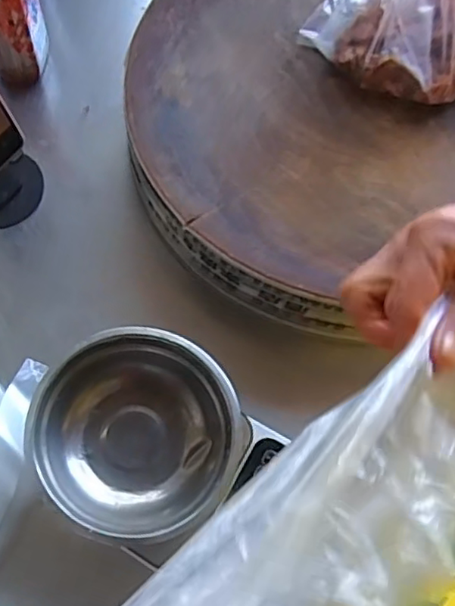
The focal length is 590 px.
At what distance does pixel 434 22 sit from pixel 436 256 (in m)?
0.369

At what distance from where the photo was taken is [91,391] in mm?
474

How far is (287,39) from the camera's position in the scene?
60.5 cm

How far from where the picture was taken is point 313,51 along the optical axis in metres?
0.596

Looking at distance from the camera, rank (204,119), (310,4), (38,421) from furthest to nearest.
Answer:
(310,4), (204,119), (38,421)

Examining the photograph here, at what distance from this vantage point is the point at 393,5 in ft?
1.827

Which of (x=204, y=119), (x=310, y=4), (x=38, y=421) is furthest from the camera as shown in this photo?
(x=310, y=4)

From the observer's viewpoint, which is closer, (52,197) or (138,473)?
(138,473)

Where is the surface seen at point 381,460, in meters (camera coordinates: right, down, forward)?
(0.063, 0.068, 0.268)

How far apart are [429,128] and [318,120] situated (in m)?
0.097

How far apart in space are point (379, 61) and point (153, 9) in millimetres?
229

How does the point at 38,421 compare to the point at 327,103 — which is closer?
the point at 38,421

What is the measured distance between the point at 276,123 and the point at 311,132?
3.2 centimetres

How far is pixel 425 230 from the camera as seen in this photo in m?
0.297

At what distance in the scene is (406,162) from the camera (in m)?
0.555

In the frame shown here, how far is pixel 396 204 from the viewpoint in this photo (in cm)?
53.7

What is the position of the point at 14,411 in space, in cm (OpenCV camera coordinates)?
(-18.5, 9.4, 48.3)

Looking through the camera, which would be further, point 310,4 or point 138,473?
point 310,4

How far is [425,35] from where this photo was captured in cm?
57.4

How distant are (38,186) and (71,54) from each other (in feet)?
0.629

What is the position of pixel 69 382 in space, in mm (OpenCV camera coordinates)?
(-131, 65, 466)

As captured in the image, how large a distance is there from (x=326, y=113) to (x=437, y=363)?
1.142ft

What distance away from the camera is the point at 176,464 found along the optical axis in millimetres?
468
